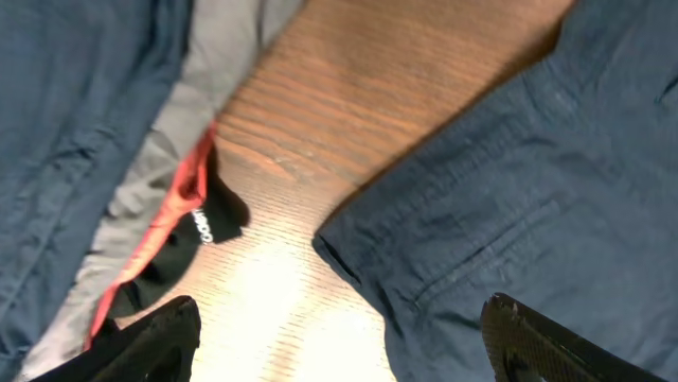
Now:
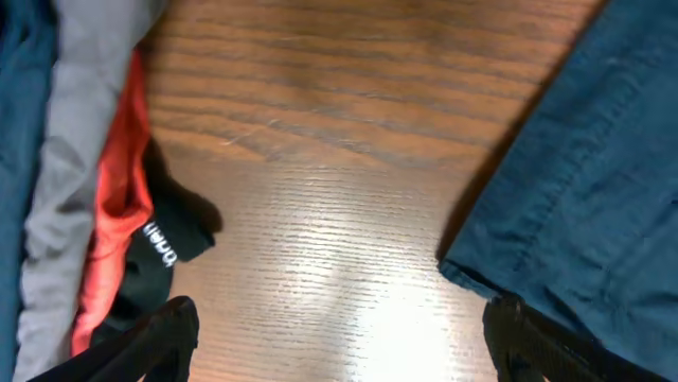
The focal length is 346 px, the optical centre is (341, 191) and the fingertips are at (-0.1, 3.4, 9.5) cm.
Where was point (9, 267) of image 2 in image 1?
[94, 219]
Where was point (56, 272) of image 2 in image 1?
[127, 229]
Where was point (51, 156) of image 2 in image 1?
[151, 144]
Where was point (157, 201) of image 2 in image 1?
[209, 193]
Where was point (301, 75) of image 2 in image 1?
[338, 127]
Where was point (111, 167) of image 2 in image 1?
[189, 161]
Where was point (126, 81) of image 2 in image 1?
[224, 106]
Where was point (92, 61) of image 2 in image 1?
[205, 88]
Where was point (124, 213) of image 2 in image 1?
[187, 196]
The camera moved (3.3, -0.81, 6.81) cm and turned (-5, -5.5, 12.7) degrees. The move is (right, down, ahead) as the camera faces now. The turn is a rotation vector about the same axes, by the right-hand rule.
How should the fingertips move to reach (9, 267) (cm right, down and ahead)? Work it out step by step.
In image 1: (94, 219)
Lens distortion: small
Corrected for the turn = (94, 219) rotated by (5, 5.5, -12.7) degrees = (151, 235)
Disparity in x = 151 - 9 = 142 px
Pixels from centre = 151 - 341 = -190 px
Depth = (focal length × move right - pixels from centre × move ahead) / disparity = (346 × 3.3 - (-190) × 6.81) / 142 = (1141.8 - (-1293.9)) / 142 = 2435.7 / 142 = 17.2 cm
Right of the camera ≈ -16.8 cm
Down from the camera ≈ 3.8 cm
From the fingertips = (right, down, depth) - fingertips = (-16.8, 3.8, 17.2) - (-0.1, 3.4, 9.5) = (-16.7, 0.4, 7.7) cm
Would closing now pinch that exact spot? no
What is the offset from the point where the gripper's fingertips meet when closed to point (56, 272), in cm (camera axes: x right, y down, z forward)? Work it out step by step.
In image 1: (127, 229)
Lens distortion: small
Corrected for the turn = (127, 229) rotated by (5, 5.5, -12.7) degrees = (182, 237)
Disparity in x = 182 - 56 = 126 px
Pixels from centre = 182 - 341 = -159 px
Depth = (focal length × move right - pixels from centre × move ahead) / disparity = (346 × 3.3 - (-159) × 6.81) / 126 = (1141.8 - (-1082.79)) / 126 = 2224.59 / 126 = 17.7 cm
Right of the camera ≈ -14.9 cm
Down from the camera ≈ 4.2 cm
From the fingertips = (right, down, depth) - fingertips = (-14.9, 4.2, 17.7) - (-0.1, 3.4, 9.5) = (-14.8, 0.8, 8.2) cm
Would closing now pinch that exact spot? no
